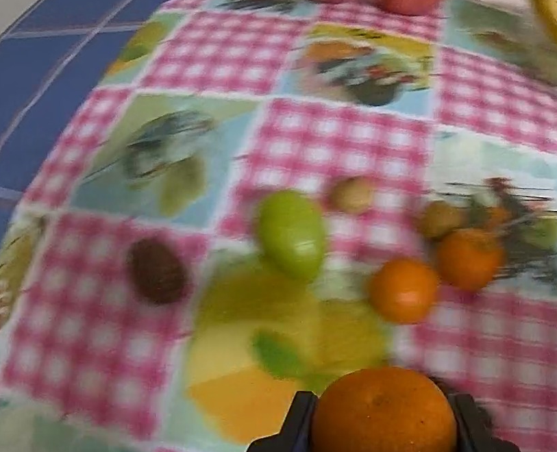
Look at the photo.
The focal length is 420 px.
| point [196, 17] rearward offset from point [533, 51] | 8 centimeters |
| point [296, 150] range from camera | 29 centimeters |
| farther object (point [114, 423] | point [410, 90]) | Point [410, 90] |
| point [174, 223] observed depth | 26 centimeters |
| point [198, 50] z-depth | 35 centimeters |
